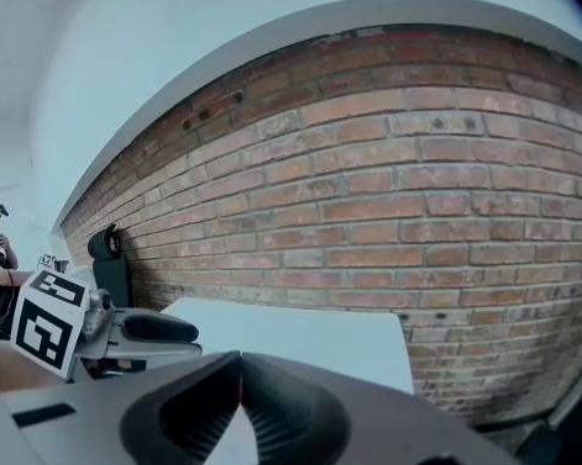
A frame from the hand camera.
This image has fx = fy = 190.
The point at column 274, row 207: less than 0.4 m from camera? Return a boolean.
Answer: false
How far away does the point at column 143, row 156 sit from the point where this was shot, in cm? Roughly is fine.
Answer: 57 cm
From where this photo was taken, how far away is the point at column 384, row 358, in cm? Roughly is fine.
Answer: 32 cm
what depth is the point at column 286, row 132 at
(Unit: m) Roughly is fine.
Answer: 0.44 m
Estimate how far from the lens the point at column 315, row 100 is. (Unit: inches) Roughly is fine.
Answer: 16 in
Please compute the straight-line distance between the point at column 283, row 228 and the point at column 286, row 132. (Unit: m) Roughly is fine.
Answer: 0.24 m
